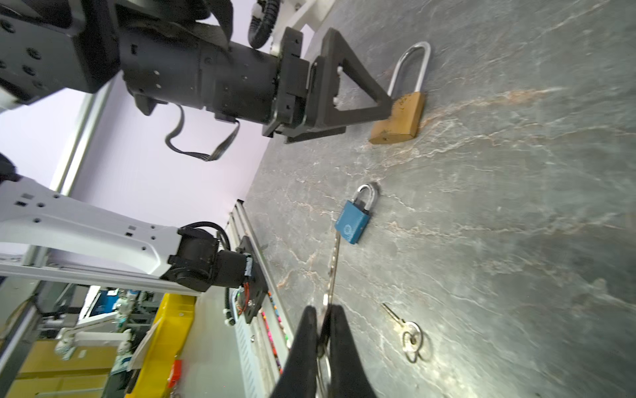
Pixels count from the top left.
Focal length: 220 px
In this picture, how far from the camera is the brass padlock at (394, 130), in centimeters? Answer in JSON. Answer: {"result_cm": 23.1}
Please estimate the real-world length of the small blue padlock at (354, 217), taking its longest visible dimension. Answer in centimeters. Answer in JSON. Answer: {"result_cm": 6.5}
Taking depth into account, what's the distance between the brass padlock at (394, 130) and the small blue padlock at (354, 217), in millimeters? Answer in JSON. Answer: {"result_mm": 95}
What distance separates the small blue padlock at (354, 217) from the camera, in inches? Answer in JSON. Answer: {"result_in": 9.6}
